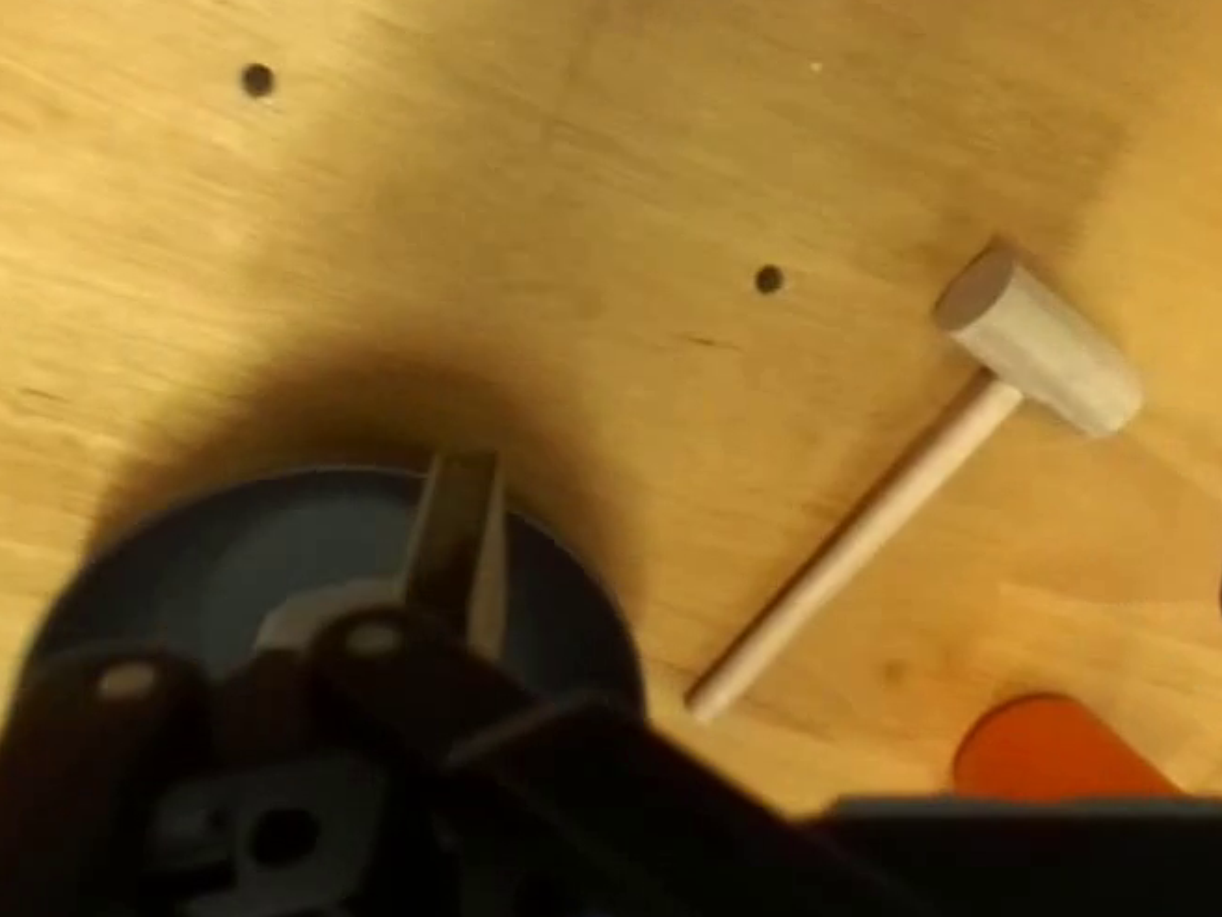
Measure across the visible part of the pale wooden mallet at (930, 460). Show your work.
True span: about 17.8 cm
Edge pixels: (687, 704), (1076, 315)
Span in the image = sqrt((1076 - 687)^2 + (704 - 315)^2) = 550 px
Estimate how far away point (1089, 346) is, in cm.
40.7
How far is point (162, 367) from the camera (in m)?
0.397
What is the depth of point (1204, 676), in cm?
48.3
